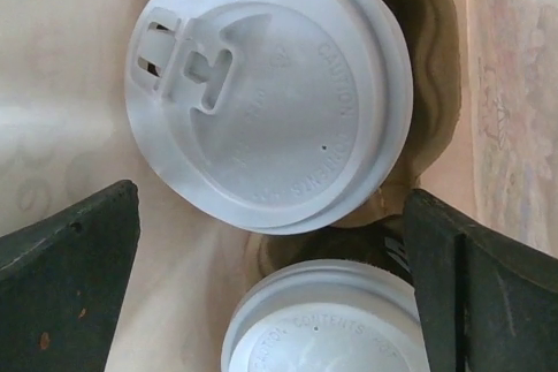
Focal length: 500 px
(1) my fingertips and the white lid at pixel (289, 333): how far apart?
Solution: about 4.0 centimetres
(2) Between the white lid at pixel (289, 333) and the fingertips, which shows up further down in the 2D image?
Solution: the white lid at pixel (289, 333)
